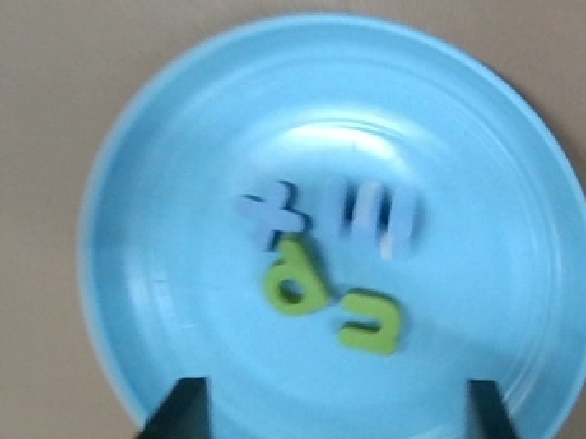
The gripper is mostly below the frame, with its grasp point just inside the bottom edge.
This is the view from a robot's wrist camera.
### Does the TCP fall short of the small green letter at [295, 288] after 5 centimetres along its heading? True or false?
True.

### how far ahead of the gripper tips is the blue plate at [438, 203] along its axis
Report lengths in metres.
0.088

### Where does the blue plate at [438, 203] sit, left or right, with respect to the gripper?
right

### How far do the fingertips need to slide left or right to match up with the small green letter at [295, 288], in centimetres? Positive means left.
2.2

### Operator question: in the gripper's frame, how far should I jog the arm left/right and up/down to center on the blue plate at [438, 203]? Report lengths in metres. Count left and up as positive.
-0.035, 0.050

